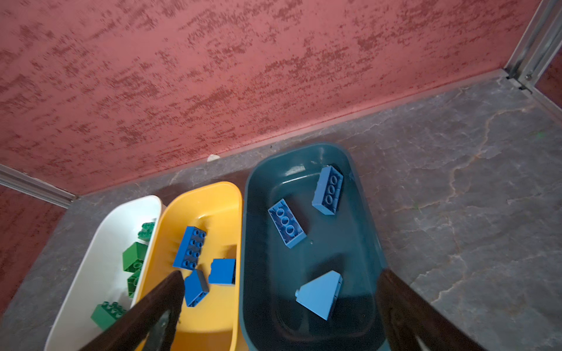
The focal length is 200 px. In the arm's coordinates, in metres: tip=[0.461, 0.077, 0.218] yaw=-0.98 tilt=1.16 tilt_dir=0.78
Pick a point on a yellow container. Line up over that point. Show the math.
Yellow container: at (207, 207)
Where the gripper would land: (339, 312)
Error right in the image ≈ -0.215 m
Error up in the image ≈ 0.164 m
Image right, in the arm's axes = (cos(yaw), sin(yaw)) = (cos(-0.98), sin(-0.98)) = (0.557, -0.830)
Image up, in the arm's axes = (-sin(yaw), cos(yaw)) = (0.830, 0.557)
Move = error right × image right + error up × image up = -0.215 × (0.557, -0.830) + 0.164 × (0.830, 0.557) = (0.016, 0.270) m
Target = tip + move = (0.461, 0.077) + (0.016, 0.270) = (0.477, 0.347) m
Length of the move = √(0.016² + 0.270²) = 0.270 m
Lined up before moving (within 0.02 m)? 0.270 ≥ 0.02, so no
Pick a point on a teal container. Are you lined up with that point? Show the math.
Teal container: at (340, 245)
Where the gripper would land: (339, 312)
Error right in the image ≈ 0.015 m
Error up in the image ≈ 0.073 m
Image right, in the arm's axes = (cos(yaw), sin(yaw)) = (cos(-0.98), sin(-0.98)) = (0.557, -0.830)
Image up, in the arm's axes = (-sin(yaw), cos(yaw)) = (0.830, 0.557)
Move = error right × image right + error up × image up = 0.015 × (0.557, -0.830) + 0.073 × (0.830, 0.557) = (0.069, 0.028) m
Target = tip + move = (0.461, 0.077) + (0.069, 0.028) = (0.530, 0.105) m
Length of the move = √(0.069² + 0.028²) = 0.074 m
Lined up (within 0.02 m)? 0.074 ≥ 0.02, so no
